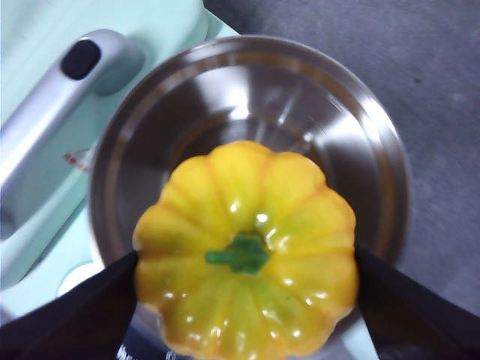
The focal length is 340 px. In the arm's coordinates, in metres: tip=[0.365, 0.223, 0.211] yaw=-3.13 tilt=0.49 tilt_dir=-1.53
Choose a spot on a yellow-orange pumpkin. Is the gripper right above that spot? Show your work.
Yellow-orange pumpkin: at (247, 248)
Spot straight below the gripper: (248, 260)
Offset right in the image ~ -0.001 m
Offset up in the image ~ 0.006 m
Image right, in the arm's axes = (cos(yaw), sin(yaw)) = (cos(-3.13), sin(-3.13)) = (-1.000, -0.012)
Image up, in the arm's axes = (-sin(yaw), cos(yaw)) = (0.012, -1.000)
Move = offset right * image right + offset up * image up = -0.001 * (-1.000, -0.012) + 0.006 * (0.012, -1.000) = (0.001, -0.006) m
New position = tip + move = (0.365, 0.223) + (0.001, -0.006) = (0.366, 0.217) m
Length of the move = sqrt(0.001**2 + (-0.006)**2) = 0.006 m
Lined up (within 0.02 m)? 0.006 < 0.02, so yes
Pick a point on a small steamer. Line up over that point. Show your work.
Small steamer: at (247, 135)
Spot straight below the gripper: (248, 260)
Offset right in the image ~ -0.001 m
Offset up in the image ~ 0.065 m
Image right, in the arm's axes = (cos(yaw), sin(yaw)) = (cos(-3.13), sin(-3.13)) = (-1.000, -0.012)
Image up, in the arm's axes = (-sin(yaw), cos(yaw)) = (0.012, -1.000)
Move = offset right * image right + offset up * image up = -0.001 * (-1.000, -0.012) + 0.065 * (0.012, -1.000) = (0.002, -0.065) m
New position = tip + move = (0.365, 0.223) + (0.002, -0.065) = (0.367, 0.158) m
Length of the move = sqrt(0.002**2 + (-0.065)**2) = 0.065 m
Lined up before the move (within 0.02 m)? 0.065 >= 0.02, so no
